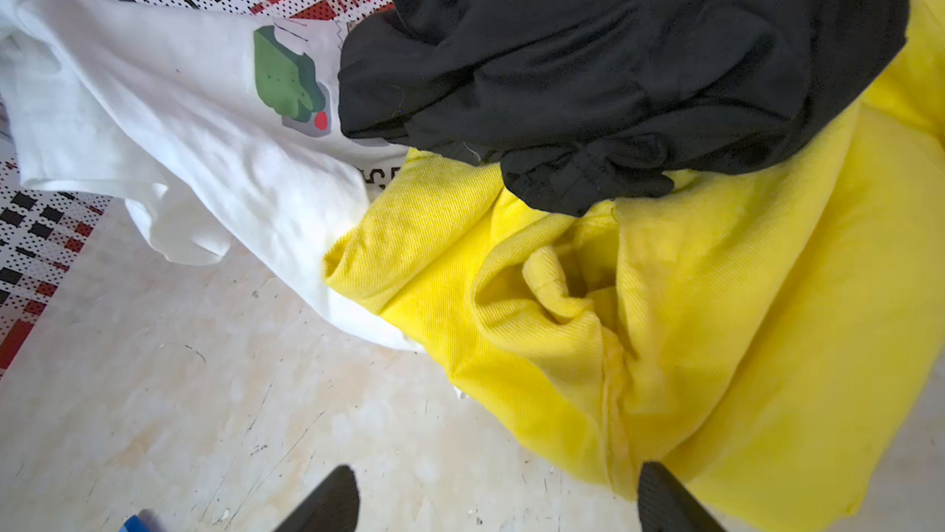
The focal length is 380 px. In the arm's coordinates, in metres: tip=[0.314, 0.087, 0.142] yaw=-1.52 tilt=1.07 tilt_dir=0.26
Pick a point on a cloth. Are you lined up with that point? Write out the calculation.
Cloth: pixel (134, 89)
Where the gripper would land if it went straight down: (585, 510)
Gap right in the image ~ -0.176 m
Gap up in the image ~ 0.170 m
Image right, in the arm's axes = (cos(yaw), sin(yaw)) = (cos(-1.52), sin(-1.52)) = (0.051, -0.999)
Image up, in the arm's axes = (-sin(yaw), cos(yaw)) = (0.999, 0.051)
Move = gap right * image right + gap up * image up = -0.176 * (0.051, -0.999) + 0.170 * (0.999, 0.051) = (0.161, 0.184) m
Target = tip + move = (0.314, 0.087) + (0.161, 0.184) = (0.475, 0.271) m
Distance to move = sqrt(0.161**2 + 0.184**2) = 0.244 m
Lined up (within 0.02 m)? 0.244 >= 0.02, so no
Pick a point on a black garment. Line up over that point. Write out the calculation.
Black garment: pixel (598, 65)
Where the gripper would land if it went straight down: (585, 510)
Gap right in the image ~ 0.046 m
Gap up in the image ~ 0.132 m
Image right, in the arm's axes = (cos(yaw), sin(yaw)) = (cos(-1.52), sin(-1.52)) = (0.051, -0.999)
Image up, in the arm's axes = (-sin(yaw), cos(yaw)) = (0.999, 0.051)
Move = gap right * image right + gap up * image up = 0.046 * (0.051, -0.999) + 0.132 * (0.999, 0.051) = (0.134, -0.039) m
Target = tip + move = (0.314, 0.087) + (0.134, -0.039) = (0.448, 0.048) m
Distance to move = sqrt(0.134**2 + (-0.039)**2) = 0.140 m
Lined up before the move (within 0.02 m)? 0.140 >= 0.02, so no
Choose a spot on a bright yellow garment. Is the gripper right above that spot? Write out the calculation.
Bright yellow garment: pixel (721, 328)
Where the gripper would land if it went straight down: (585, 510)
Gap right in the image ~ 0.072 m
Gap up in the image ~ 0.052 m
Image right, in the arm's axes = (cos(yaw), sin(yaw)) = (cos(-1.52), sin(-1.52)) = (0.051, -0.999)
Image up, in the arm's axes = (-sin(yaw), cos(yaw)) = (0.999, 0.051)
Move = gap right * image right + gap up * image up = 0.072 * (0.051, -0.999) + 0.052 * (0.999, 0.051) = (0.056, -0.069) m
Target = tip + move = (0.314, 0.087) + (0.056, -0.069) = (0.370, 0.018) m
Distance to move = sqrt(0.056**2 + (-0.069)**2) = 0.089 m
Lined up (within 0.02 m)? 0.089 >= 0.02, so no
